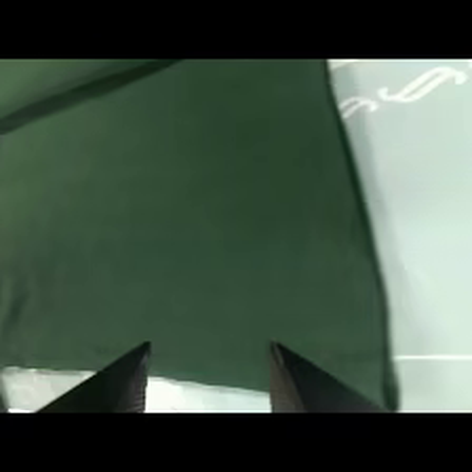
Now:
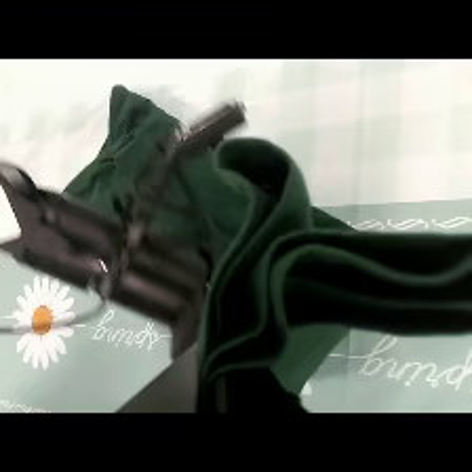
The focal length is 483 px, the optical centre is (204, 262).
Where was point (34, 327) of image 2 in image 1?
out of view
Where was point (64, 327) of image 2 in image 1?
out of view
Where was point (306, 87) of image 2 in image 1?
out of view
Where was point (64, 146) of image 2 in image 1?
out of view
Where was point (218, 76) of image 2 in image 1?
out of view
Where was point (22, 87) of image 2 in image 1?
out of view
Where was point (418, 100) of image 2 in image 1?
out of view
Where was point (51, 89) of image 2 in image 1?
out of view
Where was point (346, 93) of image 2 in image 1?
out of view
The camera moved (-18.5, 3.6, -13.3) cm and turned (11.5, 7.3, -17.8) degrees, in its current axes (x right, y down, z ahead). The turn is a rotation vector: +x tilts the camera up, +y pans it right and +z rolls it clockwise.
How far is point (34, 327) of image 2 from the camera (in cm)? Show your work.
Same point in image 1: out of view, so can't triangulate
Estimated depth ≈ 64.1 cm
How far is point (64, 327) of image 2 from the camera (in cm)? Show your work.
Same point in image 1: out of view, so can't triangulate
Estimated depth ≈ 61.2 cm
